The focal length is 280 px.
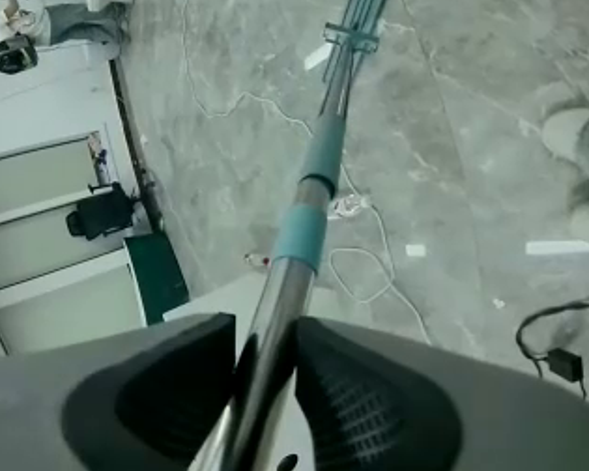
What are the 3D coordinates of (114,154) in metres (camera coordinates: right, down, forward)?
(-2.384, -1.011, 3.202)

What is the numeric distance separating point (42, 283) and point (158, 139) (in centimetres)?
248.9

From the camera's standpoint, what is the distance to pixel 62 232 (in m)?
2.973

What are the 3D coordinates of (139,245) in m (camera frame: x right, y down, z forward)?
(-1.829, 0.174, 3.102)

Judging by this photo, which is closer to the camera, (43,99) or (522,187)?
(522,187)

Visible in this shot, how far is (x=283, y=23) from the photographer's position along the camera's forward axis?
792mm

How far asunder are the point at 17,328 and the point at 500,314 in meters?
4.563

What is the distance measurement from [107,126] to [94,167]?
59.0 cm

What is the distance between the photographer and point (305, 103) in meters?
0.880

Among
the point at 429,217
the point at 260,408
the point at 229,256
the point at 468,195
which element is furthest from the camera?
the point at 229,256

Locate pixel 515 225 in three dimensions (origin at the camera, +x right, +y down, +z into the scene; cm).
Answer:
(49.5, -0.4, 56.4)

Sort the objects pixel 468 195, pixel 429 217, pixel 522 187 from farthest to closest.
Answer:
pixel 429 217, pixel 468 195, pixel 522 187

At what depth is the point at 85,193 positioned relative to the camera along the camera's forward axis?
3.068 meters

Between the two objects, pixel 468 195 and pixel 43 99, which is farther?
pixel 43 99

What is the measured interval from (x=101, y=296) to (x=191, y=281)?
1428 mm

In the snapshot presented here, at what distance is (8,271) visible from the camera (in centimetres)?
258.1

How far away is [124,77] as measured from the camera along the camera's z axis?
2.799 meters

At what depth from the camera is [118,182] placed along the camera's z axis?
3.123m

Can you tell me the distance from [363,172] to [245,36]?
74.3 cm

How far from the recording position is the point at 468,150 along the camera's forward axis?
577 millimetres

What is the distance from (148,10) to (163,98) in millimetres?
760

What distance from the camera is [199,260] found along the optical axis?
2545 millimetres

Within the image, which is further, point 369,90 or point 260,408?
point 369,90
